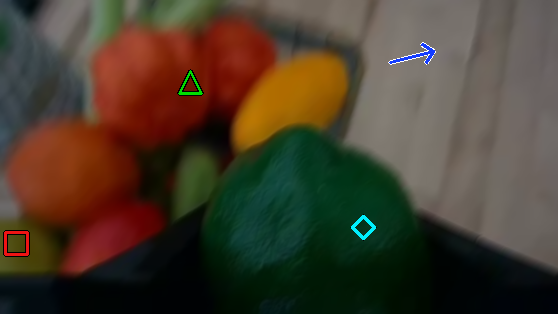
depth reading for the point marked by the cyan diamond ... 70 mm.
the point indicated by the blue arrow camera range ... 392 mm.
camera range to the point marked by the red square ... 172 mm.
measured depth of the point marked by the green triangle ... 196 mm.
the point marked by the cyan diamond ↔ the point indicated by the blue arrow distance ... 395 mm.
